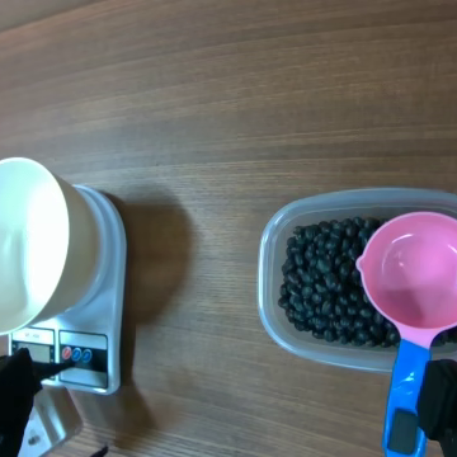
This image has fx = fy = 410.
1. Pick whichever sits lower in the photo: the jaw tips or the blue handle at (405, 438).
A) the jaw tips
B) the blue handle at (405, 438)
B)
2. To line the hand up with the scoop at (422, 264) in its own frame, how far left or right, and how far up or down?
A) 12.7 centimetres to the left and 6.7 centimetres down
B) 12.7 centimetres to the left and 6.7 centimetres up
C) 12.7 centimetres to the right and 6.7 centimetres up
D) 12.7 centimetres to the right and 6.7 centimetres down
D)
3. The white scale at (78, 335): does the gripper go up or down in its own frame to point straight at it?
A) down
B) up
A)
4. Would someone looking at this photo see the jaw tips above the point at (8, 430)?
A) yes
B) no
A)
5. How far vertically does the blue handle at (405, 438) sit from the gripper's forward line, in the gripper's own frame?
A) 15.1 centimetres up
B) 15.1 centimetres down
B)
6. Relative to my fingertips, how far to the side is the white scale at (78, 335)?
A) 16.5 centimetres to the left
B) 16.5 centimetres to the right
A)
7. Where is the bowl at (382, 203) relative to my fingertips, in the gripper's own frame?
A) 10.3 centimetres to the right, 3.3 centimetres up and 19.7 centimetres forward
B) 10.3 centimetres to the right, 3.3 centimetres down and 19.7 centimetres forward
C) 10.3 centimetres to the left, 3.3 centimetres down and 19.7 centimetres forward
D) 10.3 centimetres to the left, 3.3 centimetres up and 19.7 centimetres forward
B)
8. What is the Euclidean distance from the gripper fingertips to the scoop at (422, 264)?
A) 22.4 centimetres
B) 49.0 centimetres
A)
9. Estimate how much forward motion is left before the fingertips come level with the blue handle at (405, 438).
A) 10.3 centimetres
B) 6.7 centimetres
A)
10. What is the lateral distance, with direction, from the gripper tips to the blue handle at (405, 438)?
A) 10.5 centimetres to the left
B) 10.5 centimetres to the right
B)
